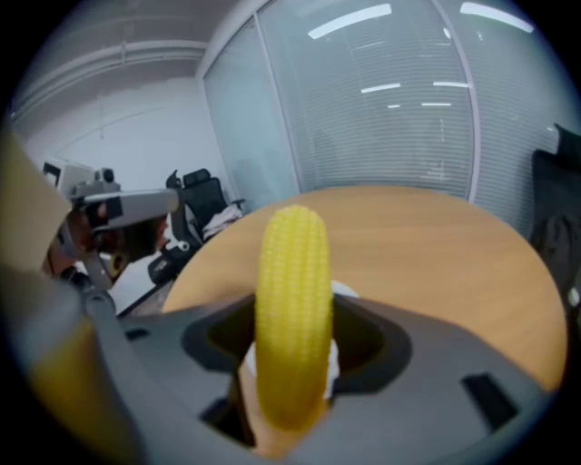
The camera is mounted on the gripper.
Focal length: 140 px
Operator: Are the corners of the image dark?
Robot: Yes, the corners are darkened by the round edge of the lens view.
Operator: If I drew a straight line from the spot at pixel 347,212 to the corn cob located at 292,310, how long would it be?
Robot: 40.5 cm.
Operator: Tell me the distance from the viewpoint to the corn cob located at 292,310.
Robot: 7.3 cm.
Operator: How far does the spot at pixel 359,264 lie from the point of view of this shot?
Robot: 21.6 cm.
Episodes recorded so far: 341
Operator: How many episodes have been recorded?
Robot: 341 episodes have been recorded so far.
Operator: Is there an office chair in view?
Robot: Yes, there is a black office chair on the left.
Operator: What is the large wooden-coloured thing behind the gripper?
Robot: A round table
